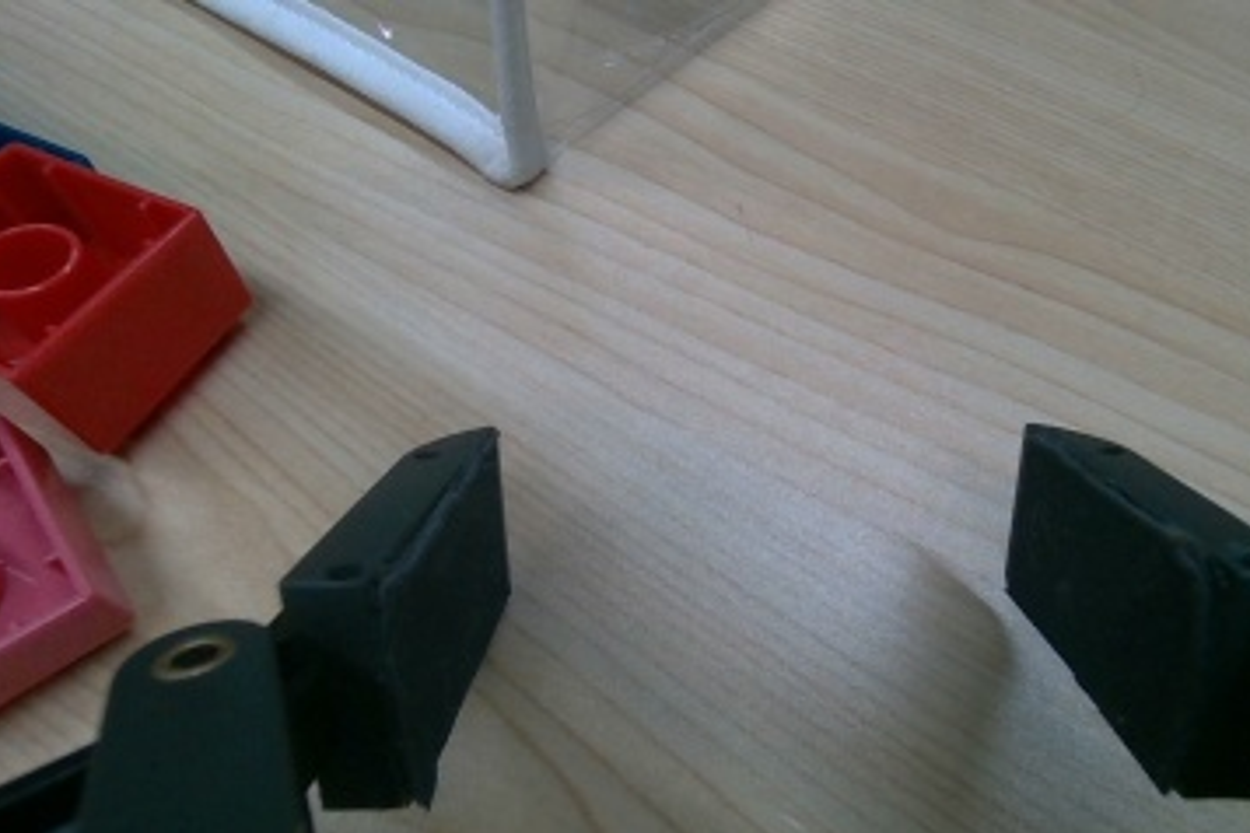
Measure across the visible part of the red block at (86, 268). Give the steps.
Real size ≈ 3.1 cm
Opposite edges: (10, 379), (141, 189)
Size in pixels = √((141 − 10)² + (379 − 189)²) = 231 px
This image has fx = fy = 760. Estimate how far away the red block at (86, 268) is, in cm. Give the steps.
Depth = focal length × real size / size in pixels = 760 × 3.1 / 231 = 10.2 cm
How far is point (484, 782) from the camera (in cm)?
9.1
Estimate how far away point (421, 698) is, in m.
0.065
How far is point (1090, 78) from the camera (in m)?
0.178
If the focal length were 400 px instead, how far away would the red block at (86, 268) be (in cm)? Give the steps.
Depth = focal length × real size / size in pixels = 400 × 3.1 / 231 = 5.4 cm
